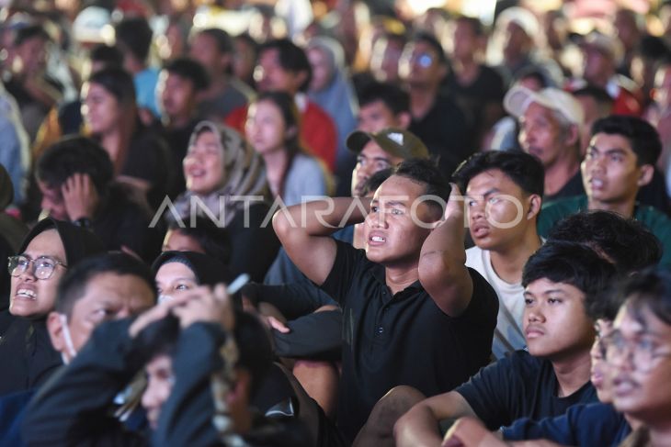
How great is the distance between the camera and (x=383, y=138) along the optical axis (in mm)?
10859

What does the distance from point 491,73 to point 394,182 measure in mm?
10936

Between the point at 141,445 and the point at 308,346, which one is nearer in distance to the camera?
the point at 141,445

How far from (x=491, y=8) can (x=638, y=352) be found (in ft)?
68.8

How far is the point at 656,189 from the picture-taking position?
1259 centimetres

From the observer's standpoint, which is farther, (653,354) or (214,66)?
(214,66)

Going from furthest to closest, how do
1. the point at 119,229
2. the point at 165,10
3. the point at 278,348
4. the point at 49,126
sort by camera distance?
the point at 165,10, the point at 49,126, the point at 119,229, the point at 278,348

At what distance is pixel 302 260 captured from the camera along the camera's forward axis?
8.26 m

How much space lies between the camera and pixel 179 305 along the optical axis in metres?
5.41

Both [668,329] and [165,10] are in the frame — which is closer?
[668,329]

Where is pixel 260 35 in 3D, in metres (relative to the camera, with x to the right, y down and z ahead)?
(-0.69, -1.73, 21.97)

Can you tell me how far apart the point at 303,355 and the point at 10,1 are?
13.5m

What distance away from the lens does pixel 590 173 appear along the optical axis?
10.5 m

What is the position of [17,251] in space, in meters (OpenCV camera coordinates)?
(-1.15, 0.10, 8.70)

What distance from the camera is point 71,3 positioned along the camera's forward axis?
78.2 feet

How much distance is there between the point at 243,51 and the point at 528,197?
10.7m

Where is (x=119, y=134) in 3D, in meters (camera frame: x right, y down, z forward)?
(-1.25, -0.51, 13.85)

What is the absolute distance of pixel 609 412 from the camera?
6.21 metres

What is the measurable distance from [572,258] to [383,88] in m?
7.59

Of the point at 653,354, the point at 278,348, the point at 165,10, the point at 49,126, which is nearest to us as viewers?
the point at 653,354

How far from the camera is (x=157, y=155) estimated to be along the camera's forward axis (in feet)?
44.2

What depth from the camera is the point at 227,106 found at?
680 inches

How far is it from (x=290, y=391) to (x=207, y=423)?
2.00 metres
